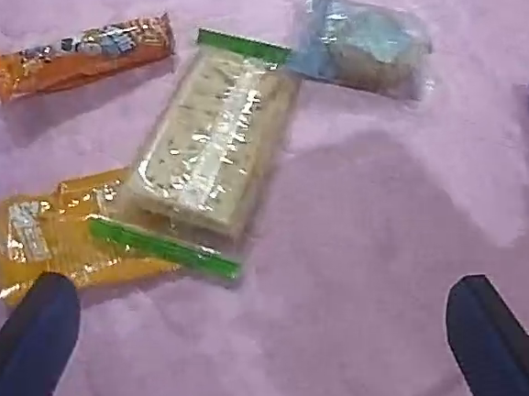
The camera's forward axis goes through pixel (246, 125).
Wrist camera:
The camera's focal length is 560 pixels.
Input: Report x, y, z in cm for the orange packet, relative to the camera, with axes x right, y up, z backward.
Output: (-9.7, -4.9, -24.6)
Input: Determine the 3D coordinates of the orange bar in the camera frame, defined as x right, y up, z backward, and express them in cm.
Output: (-9.6, 3.7, -29.2)
